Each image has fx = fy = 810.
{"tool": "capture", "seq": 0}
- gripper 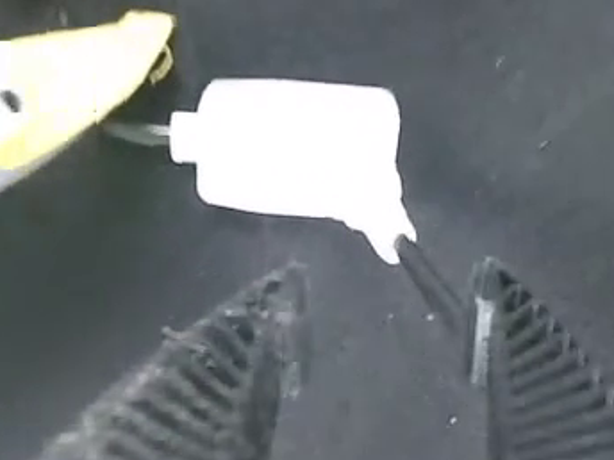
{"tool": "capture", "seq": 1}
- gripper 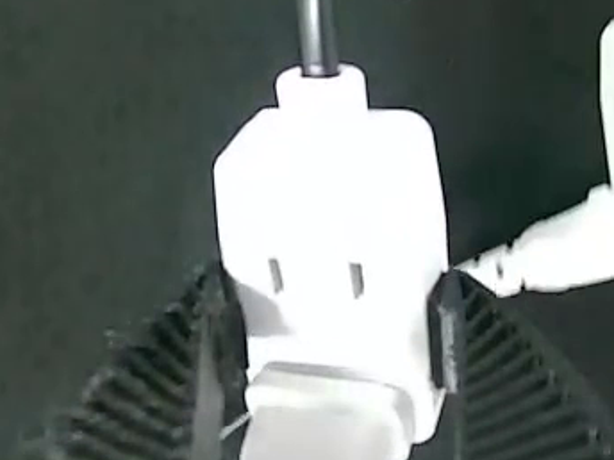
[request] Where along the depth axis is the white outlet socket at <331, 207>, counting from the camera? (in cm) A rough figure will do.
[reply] Depth: 12 cm.
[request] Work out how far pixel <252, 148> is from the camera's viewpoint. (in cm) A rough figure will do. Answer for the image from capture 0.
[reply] Close to 20 cm.
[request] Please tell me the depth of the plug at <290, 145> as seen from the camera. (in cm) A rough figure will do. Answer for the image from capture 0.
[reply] It's about 20 cm away.
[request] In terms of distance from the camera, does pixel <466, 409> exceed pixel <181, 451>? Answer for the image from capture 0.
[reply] Yes
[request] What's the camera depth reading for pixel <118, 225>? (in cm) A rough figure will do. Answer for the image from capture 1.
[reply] Looks like 18 cm.
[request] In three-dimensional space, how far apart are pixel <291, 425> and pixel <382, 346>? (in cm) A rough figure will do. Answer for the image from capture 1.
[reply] Around 2 cm.
